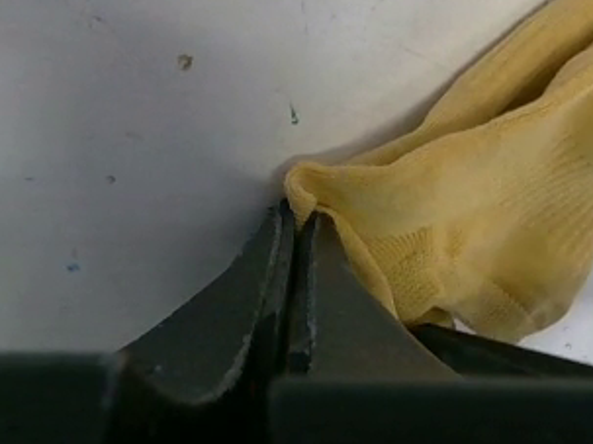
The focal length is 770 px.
- Is the surface at x=45, y=233 in excess of 0.19 metres from the lens? Reply YES or NO.
- NO
- Which one is more distant from the lens: the surface at x=292, y=241 or the surface at x=280, y=165?
- the surface at x=280, y=165
- How far off is the surface at x=586, y=243 from whoever took this picture (meters)? A rough figure will do.
- 0.18 metres
- What distance separates the surface at x=480, y=182 from the camera (meters)? A rough figure will do.
- 0.16 metres
